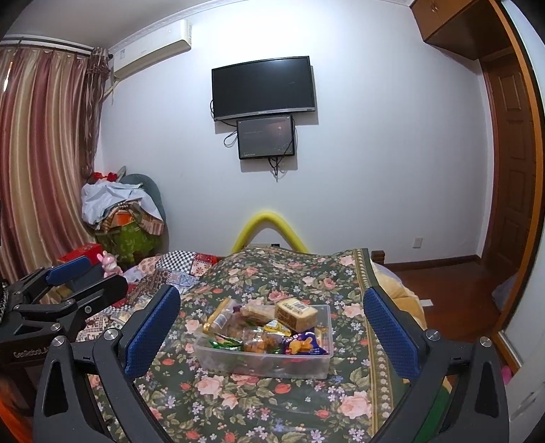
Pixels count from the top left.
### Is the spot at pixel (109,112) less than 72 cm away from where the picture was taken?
Nope.

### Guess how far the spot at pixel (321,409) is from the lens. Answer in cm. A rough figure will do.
25 cm.

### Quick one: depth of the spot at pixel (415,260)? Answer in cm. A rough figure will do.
161 cm.

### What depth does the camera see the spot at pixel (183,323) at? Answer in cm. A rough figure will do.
49 cm.

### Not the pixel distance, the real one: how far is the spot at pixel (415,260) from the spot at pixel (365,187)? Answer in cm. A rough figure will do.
82 cm.

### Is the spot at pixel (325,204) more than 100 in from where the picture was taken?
Nope.

